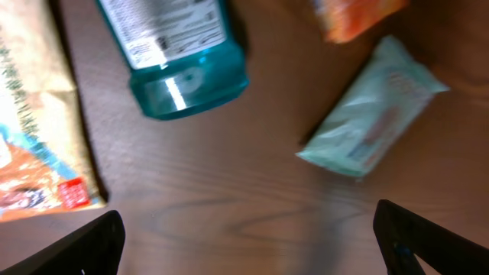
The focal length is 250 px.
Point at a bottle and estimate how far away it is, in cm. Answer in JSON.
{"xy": [184, 54], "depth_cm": 14.1}
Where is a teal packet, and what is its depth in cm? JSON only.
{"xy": [394, 88], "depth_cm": 20.9}
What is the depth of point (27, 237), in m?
0.226
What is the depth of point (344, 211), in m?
0.324
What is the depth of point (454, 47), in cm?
23.8
